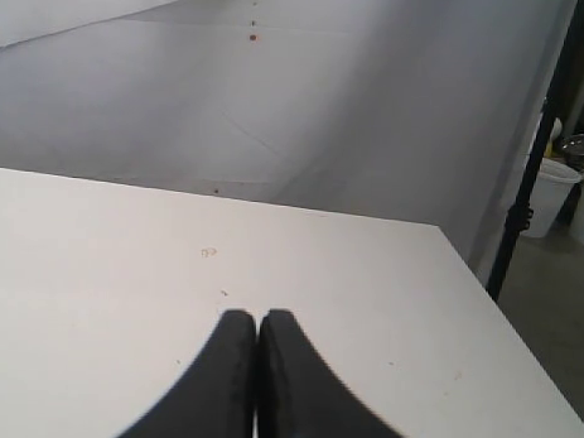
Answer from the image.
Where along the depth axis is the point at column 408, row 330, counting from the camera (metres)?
0.542 m.
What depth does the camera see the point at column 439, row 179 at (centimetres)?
106.7 cm.
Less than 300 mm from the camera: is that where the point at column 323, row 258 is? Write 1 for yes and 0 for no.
0
